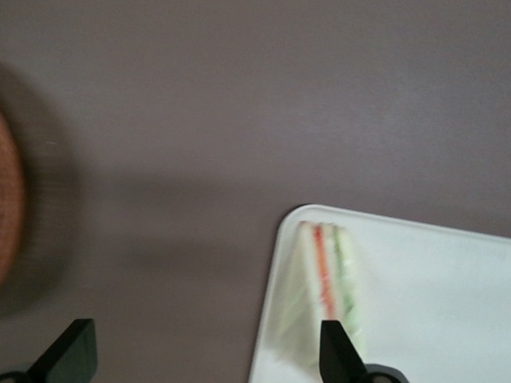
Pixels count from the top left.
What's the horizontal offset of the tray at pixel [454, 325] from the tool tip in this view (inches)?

Right by 9 inches.

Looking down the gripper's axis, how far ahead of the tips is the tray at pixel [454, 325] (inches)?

9 inches.

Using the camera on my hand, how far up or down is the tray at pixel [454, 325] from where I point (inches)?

Down by 5 inches.

